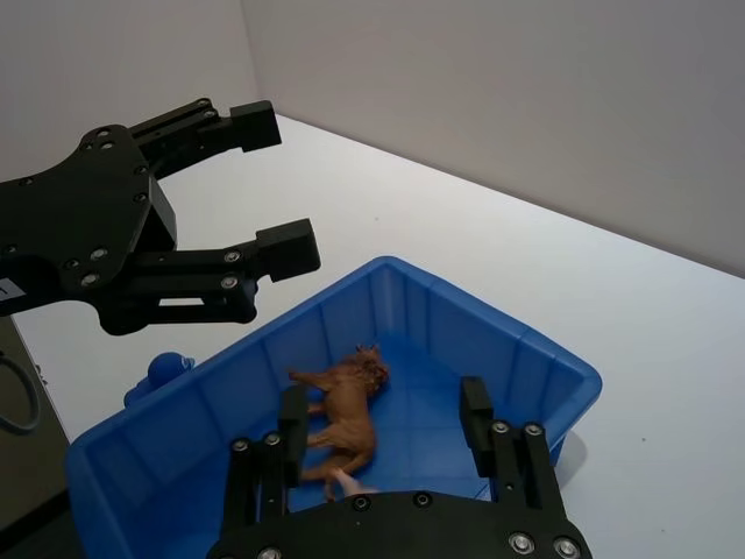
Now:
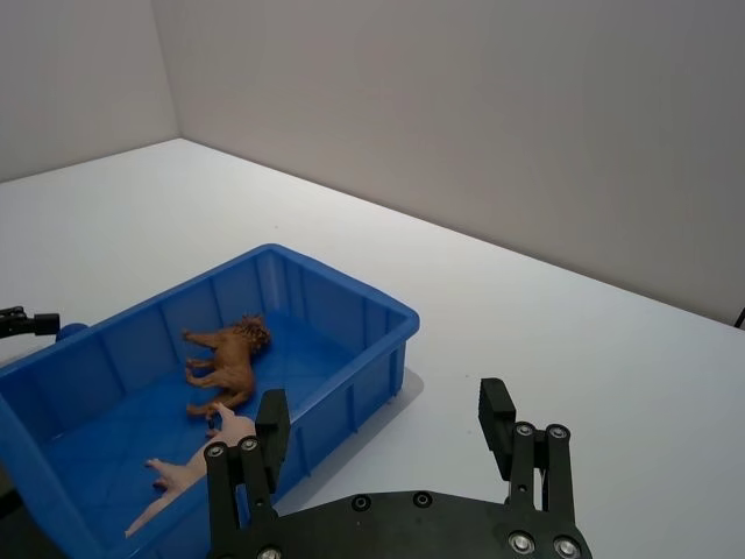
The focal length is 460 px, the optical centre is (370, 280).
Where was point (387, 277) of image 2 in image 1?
[518, 290]
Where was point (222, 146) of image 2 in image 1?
[310, 119]
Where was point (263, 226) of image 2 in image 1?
[363, 218]
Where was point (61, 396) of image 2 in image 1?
[155, 452]
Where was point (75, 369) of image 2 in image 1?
[170, 421]
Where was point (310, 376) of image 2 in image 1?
[439, 429]
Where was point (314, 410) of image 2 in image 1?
hidden
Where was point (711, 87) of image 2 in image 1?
out of view
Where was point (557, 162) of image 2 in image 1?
out of view
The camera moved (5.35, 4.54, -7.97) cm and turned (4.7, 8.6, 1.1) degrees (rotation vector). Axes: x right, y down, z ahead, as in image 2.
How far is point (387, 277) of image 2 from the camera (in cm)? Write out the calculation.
Same point in image 1: (518, 290)
Lens distortion: small
Without the rotation = (518, 290) rotated by (-4.7, -8.6, -1.1) degrees = (446, 325)
Shift in x = 446 - 387 = 59 px
Pixels from centre = 446 - 370 = 76 px
Depth = (focal length · move right - pixels from centre · move ahead) / shift = (460 · 5.35 - 76 · (-7.97)) / 59 = (2461 - (-605.72)) / 59 = 3066.72 / 59 = 52.0 cm
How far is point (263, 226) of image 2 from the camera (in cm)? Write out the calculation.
Same point in image 1: (363, 218)
Lens distortion: small
Without the rotation = (363, 218) rotated by (-4.7, -8.6, -1.1) degrees = (293, 256)
Shift in x = 293 - 263 = 30 px
Pixels from centre = 293 - 370 = -77 px
Depth = (focal length · move right - pixels from centre · move ahead) / shift = (460 · 5.35 - (-77) · (-7.97)) / 30 = (2461 - 613.69) / 30 = 1847.31 / 30 = 61.6 cm
